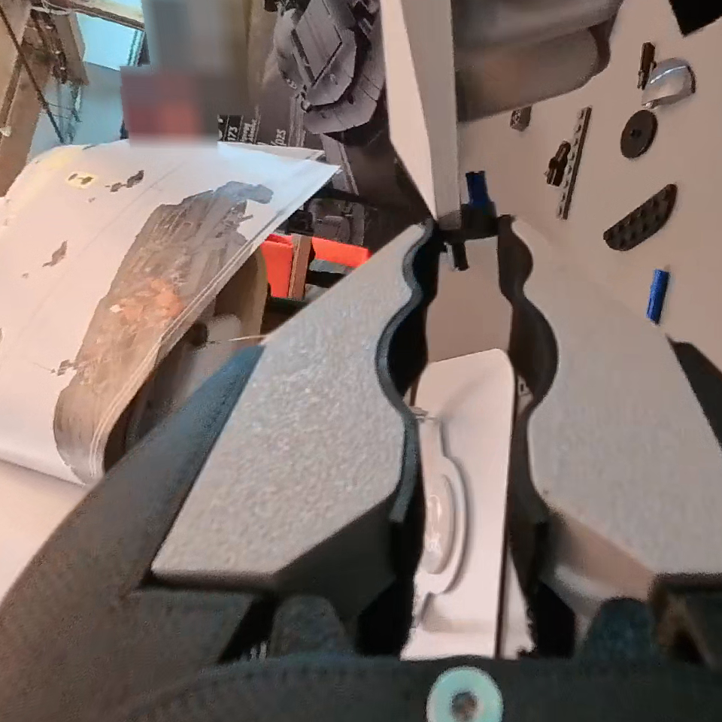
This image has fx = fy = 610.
### Work out how far point x=709, y=481 is from the camera's viewpoint.
Looks like 68 mm.

### Is it point x=256, y=460 or point x=377, y=46 that's farther from the camera?
Point x=377, y=46, by depth.

### Relative to the camera, is point x=240, y=435 nearer than point x=462, y=62? Write 1 for yes and 0 for no.
1

### How far is point x=11, y=628 from me, looking through this camera?
Its depth is about 69 mm.

### From point x=11, y=628, how far is point x=377, y=46?
I'd say 569 mm.

